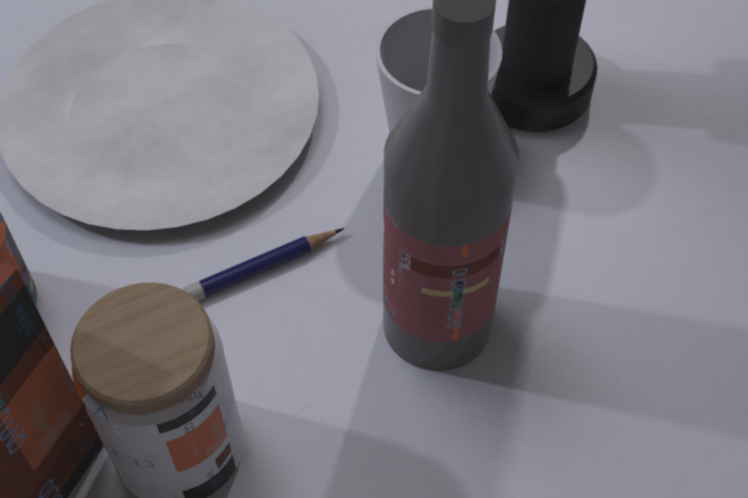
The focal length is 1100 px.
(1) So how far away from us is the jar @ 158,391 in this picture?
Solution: 23.0 inches.
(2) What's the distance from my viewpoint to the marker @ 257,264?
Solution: 30.9 inches.
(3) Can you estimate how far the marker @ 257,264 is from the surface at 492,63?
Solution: 8.6 inches.
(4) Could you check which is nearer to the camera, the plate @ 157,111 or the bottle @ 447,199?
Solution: The bottle.
